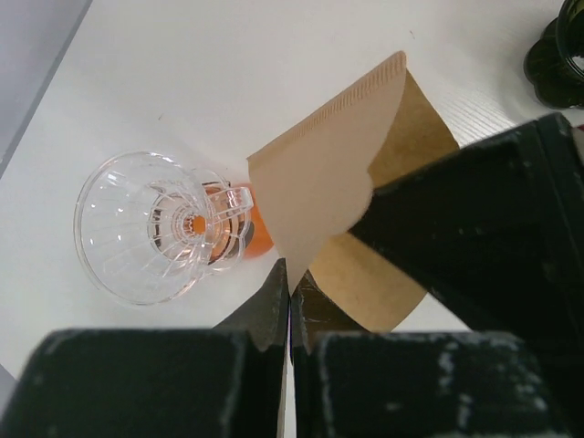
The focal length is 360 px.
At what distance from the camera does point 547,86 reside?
34.5 cm

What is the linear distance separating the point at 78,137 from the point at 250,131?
0.25 m

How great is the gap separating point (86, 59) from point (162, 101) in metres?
0.13

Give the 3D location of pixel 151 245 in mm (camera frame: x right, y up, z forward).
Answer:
(-109, -18, 269)

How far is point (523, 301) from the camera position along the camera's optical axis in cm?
10.4

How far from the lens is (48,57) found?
1.609ft

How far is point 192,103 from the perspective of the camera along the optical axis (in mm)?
444

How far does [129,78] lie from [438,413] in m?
0.53

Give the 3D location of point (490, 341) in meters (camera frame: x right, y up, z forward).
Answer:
(0.019, -0.012, 0.034)

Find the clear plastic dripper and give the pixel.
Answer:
(138, 228)

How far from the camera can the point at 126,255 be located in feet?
0.84

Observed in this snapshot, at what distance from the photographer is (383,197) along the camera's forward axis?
0.14 metres

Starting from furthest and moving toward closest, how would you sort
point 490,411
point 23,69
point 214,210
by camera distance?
point 23,69, point 214,210, point 490,411

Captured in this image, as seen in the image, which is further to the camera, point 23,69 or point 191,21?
point 23,69

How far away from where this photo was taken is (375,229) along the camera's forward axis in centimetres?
14.4

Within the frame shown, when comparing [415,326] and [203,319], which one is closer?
[415,326]

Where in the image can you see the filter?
[334, 187]

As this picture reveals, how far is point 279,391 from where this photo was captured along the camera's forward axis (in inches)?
2.35

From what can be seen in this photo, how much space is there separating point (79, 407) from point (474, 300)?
0.12 m
